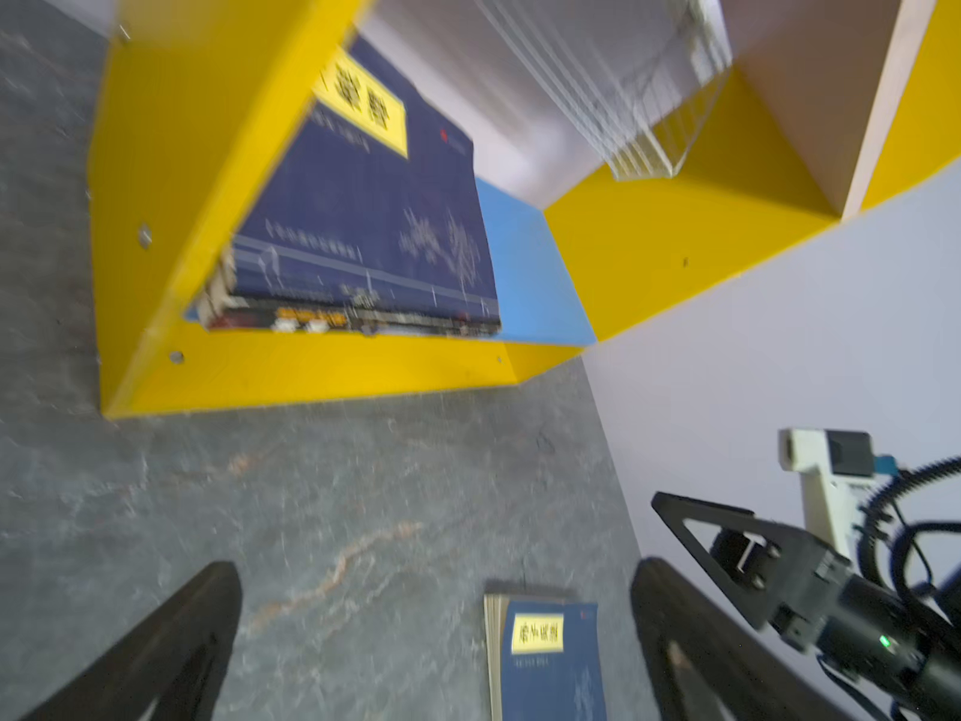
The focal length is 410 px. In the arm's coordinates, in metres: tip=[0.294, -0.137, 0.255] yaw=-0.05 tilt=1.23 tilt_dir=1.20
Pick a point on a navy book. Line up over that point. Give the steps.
Navy book: pixel (363, 229)
Going straight down, the gripper lands at: (147, 646)
Gap right in the picture ≈ -0.007 m, after correcting for the viewing angle (in raw pixels, the point is right of the landing spot)
Gap up in the picture ≈ 0.157 m
Picture right, in the arm's axes = (cos(yaw), sin(yaw)) = (cos(-0.05), sin(-0.05)) = (0.999, -0.050)
Picture up, in the arm's axes = (-sin(yaw), cos(yaw)) = (0.050, 0.999)
Move = gap right * picture right + gap up * picture up = -0.007 * (0.999, -0.050) + 0.157 * (0.050, 0.999) = (0.001, 0.157) m
Target = tip + move = (0.294, -0.137) + (0.001, 0.157) = (0.295, 0.020) m
Length of the move = sqrt(0.001^2 + 0.157^2) = 0.157 m
Lined up already (within 0.02 m)? 0.157 >= 0.02, so no
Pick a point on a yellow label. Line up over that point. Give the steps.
Yellow label: pixel (346, 88)
Going straight down, the gripper lands at: (147, 646)
Gap right in the picture ≈ -0.040 m, after correcting for the viewing angle (in raw pixels, the point is right of the landing spot)
Gap up in the picture ≈ 0.214 m
Picture right, in the arm's axes = (cos(yaw), sin(yaw)) = (cos(-0.05), sin(-0.05)) = (0.999, -0.050)
Picture up, in the arm's axes = (-sin(yaw), cos(yaw)) = (0.050, 0.999)
Move = gap right * picture right + gap up * picture up = -0.040 * (0.999, -0.050) + 0.214 * (0.050, 0.999) = (-0.029, 0.216) m
Target = tip + move = (0.294, -0.137) + (-0.029, 0.216) = (0.265, 0.079) m
Length of the move = sqrt((-0.029)^2 + 0.216^2) = 0.218 m
Lined up already (within 0.02 m)? 0.218 >= 0.02, so no
